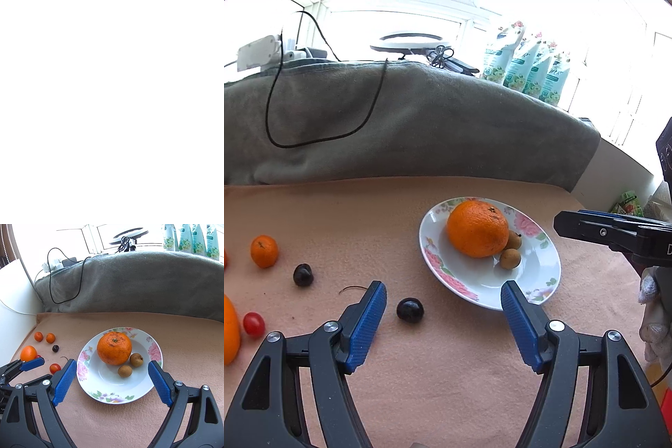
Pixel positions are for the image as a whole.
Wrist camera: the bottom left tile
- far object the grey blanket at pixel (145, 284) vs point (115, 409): the grey blanket at pixel (145, 284)
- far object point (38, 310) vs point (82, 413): point (38, 310)
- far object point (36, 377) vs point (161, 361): point (36, 377)
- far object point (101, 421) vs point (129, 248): point (129, 248)
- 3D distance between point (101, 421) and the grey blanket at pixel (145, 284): 31 centimetres
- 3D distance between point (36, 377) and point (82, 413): 20 centimetres
